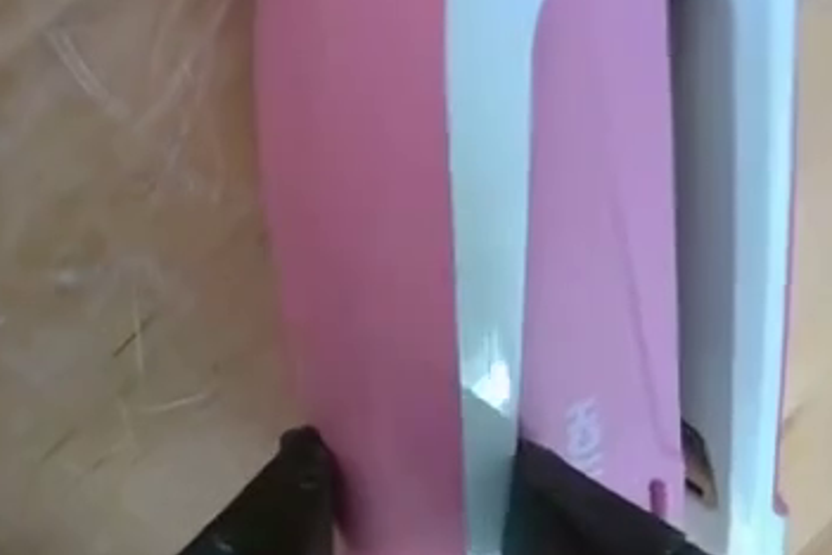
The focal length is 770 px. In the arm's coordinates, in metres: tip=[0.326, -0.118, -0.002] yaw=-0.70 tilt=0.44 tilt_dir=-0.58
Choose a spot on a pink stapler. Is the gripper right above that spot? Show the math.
Pink stapler: pixel (527, 55)
Going straight down, the gripper lands at: (397, 473)
Gap right in the picture ≈ 0.005 m
Gap up in the picture ≈ 0.055 m
Picture right, in the arm's axes = (cos(yaw), sin(yaw)) = (cos(-0.70), sin(-0.70)) = (0.765, -0.644)
Picture up, in the arm's axes = (-sin(yaw), cos(yaw)) = (0.644, 0.765)
Move = gap right × picture right + gap up × picture up = 0.005 × (0.765, -0.644) + 0.055 × (0.644, 0.765) = (0.039, 0.039) m
Target = tip + move = (0.326, -0.118) + (0.039, 0.039) = (0.365, -0.079) m
Distance to move = √(0.039² + 0.039²) = 0.055 m
Lined up (within 0.02 m)? 0.055 ≥ 0.02, so no
